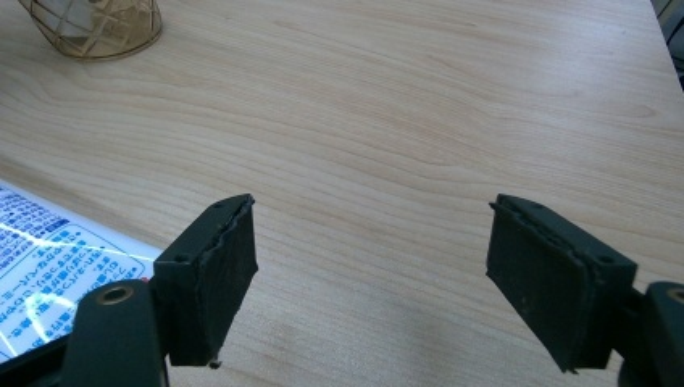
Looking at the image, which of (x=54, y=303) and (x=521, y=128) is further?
(x=521, y=128)

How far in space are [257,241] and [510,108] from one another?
165 mm

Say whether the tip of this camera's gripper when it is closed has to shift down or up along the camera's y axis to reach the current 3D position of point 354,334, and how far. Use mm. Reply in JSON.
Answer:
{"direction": "down", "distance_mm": 45}

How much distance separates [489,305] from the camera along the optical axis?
0.442 ft

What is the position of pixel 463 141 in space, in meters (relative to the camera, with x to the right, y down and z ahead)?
(0.067, -0.028, 0.190)

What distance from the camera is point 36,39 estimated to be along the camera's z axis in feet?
0.783

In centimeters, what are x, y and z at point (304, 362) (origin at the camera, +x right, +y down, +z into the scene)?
(-1.3, 5.8, 12.1)

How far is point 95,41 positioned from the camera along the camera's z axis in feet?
0.719

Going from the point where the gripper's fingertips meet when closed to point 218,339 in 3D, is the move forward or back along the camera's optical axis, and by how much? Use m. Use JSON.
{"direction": "back", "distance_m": 0.041}

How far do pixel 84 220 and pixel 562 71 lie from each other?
0.925 ft

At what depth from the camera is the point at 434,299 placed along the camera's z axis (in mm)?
136

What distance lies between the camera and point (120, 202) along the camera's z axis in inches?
6.27

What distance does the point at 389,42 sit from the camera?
0.249 m

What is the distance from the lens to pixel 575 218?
0.162m

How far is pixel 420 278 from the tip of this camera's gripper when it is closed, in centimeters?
4.6

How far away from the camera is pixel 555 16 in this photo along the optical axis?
0.281 meters

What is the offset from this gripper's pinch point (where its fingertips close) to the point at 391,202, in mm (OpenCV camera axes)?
(14, -2, 51)

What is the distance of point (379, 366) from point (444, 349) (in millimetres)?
24

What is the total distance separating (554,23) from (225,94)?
0.258 meters

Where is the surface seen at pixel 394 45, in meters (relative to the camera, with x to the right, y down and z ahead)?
(0.038, -0.104, 0.247)

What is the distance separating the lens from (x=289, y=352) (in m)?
0.123

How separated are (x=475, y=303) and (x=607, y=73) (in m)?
0.204

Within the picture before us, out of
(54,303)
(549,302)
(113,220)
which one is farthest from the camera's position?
(113,220)

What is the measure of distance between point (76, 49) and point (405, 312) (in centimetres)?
25.0

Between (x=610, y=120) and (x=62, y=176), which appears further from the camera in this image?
(x=610, y=120)

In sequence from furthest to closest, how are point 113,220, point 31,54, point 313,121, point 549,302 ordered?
point 31,54 > point 313,121 > point 113,220 > point 549,302

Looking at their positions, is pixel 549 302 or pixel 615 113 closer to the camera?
pixel 549 302
